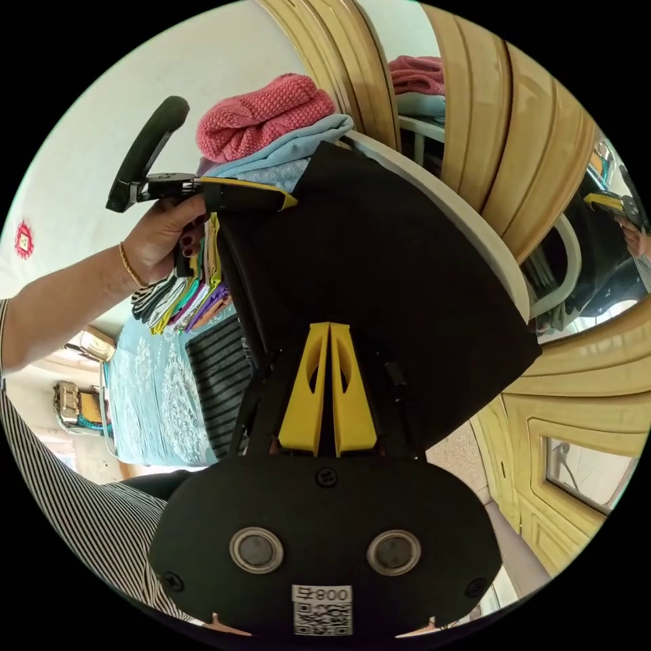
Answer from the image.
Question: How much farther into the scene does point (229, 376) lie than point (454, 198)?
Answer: Approx. 227mm

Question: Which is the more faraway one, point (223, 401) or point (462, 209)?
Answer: Point (223, 401)

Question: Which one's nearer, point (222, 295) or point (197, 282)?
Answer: Point (197, 282)

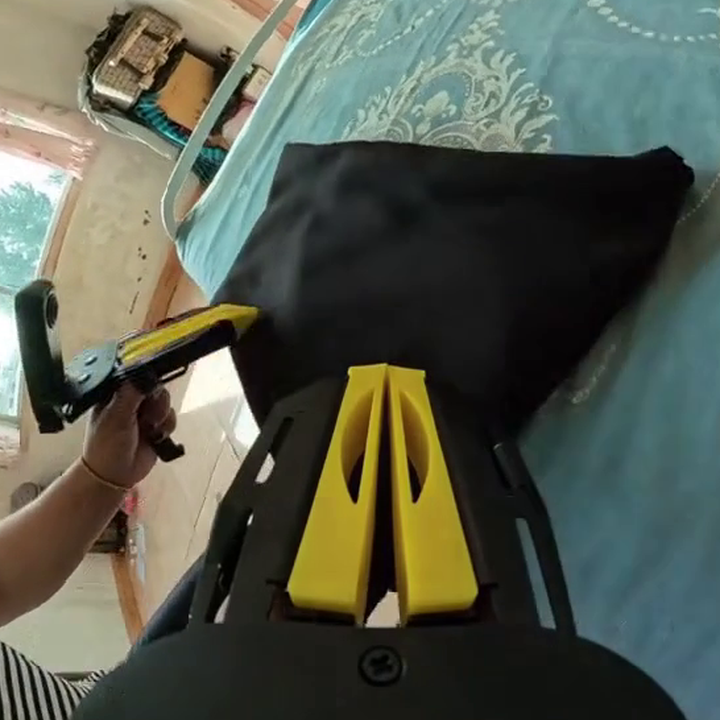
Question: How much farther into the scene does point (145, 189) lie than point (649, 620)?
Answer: Approx. 2668mm

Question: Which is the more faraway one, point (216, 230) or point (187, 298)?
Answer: Point (187, 298)

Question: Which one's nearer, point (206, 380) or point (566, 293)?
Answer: Point (566, 293)

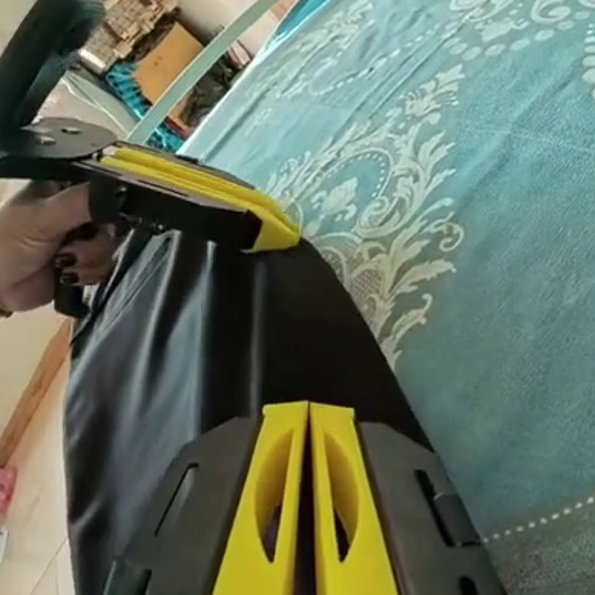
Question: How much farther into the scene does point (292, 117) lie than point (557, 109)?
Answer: Approx. 347mm

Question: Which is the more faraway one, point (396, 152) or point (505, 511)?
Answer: Point (396, 152)

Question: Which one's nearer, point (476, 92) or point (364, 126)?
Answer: Point (476, 92)

